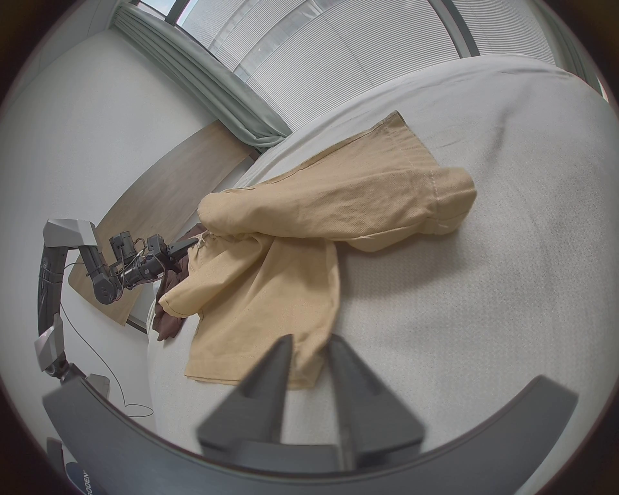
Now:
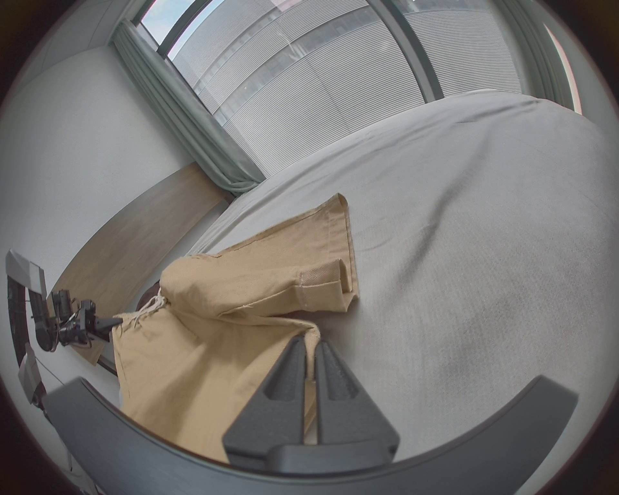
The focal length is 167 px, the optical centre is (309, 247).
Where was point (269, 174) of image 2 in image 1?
[295, 127]
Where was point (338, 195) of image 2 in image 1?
[397, 112]
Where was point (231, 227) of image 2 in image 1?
[265, 172]
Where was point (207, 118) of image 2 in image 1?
[228, 75]
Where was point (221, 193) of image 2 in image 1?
[247, 150]
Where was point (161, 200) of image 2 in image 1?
[186, 159]
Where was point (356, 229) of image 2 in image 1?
[423, 135]
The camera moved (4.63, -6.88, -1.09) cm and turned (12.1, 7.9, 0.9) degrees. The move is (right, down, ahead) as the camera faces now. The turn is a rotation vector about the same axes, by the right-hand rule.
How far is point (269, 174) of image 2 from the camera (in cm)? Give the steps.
Same point in image 1: (295, 127)
Lens distortion: too large to triangulate
Estimated depth ≈ 127.4 cm
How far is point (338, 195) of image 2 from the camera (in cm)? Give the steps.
Same point in image 1: (397, 112)
Lens distortion: too large to triangulate
Estimated depth ≈ 23.2 cm
